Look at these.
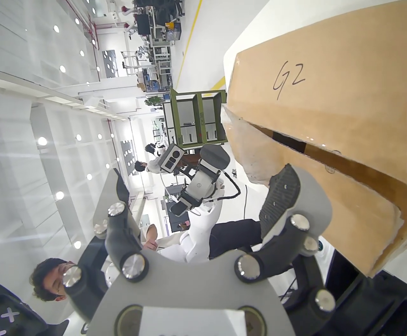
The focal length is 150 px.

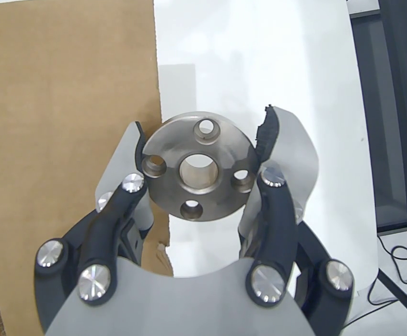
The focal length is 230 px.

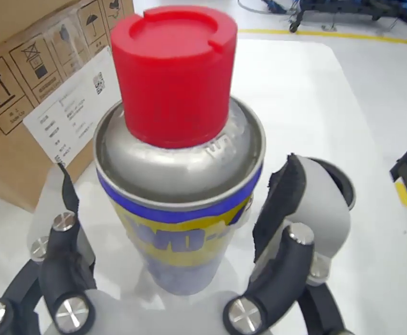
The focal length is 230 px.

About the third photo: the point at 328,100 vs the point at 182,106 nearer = point at 182,106
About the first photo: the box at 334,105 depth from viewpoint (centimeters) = 13
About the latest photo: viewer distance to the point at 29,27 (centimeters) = 14
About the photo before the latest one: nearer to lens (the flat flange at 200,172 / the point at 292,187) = point at 292,187
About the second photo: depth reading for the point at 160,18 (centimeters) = 25
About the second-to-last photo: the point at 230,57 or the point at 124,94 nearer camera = point at 124,94
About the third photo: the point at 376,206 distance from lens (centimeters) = 25
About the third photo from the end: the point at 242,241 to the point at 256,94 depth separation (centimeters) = 76
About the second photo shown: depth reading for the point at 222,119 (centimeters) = 11
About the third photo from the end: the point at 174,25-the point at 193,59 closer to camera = point at 193,59
